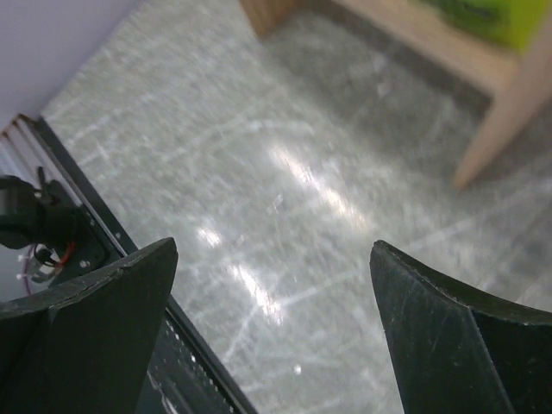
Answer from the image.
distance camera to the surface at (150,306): 12.2 cm.
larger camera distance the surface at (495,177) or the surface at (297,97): The surface at (297,97).
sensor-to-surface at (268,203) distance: 47.7 cm.
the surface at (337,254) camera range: 43.3 cm.
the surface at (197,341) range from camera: 45.8 cm.
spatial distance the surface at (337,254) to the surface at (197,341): 22.5 cm.
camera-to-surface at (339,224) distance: 44.1 cm.
